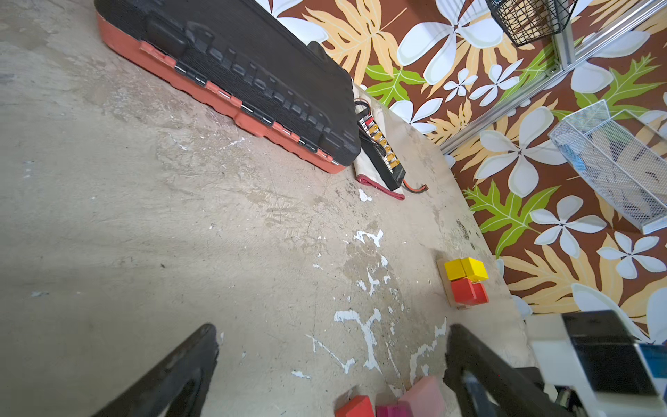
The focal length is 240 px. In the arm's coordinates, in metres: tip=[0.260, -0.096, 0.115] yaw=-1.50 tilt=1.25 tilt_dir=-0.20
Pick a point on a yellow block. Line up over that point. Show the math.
Yellow block: pixel (473, 267)
Going straight down, the gripper lands at: (229, 371)
Gap right in the picture ≈ 0.335 m
Gap up in the picture ≈ 0.145 m
Picture right, in the arm's axes = (cos(yaw), sin(yaw)) = (cos(-1.50), sin(-1.50)) = (0.071, -0.997)
Picture up, in the arm's axes = (-sin(yaw), cos(yaw)) = (0.997, 0.071)
Move = gap right · picture right + gap up · picture up = 0.335 · (0.071, -0.997) + 0.145 · (0.997, 0.071) = (0.168, -0.324) m
New position = tip + move = (0.260, -0.096) + (0.168, -0.324) = (0.428, -0.420) m
Distance to move = √(0.168² + (-0.324)²) = 0.365 m
Lined up to begin with (within 0.02 m)? 0.365 ≥ 0.02, so no
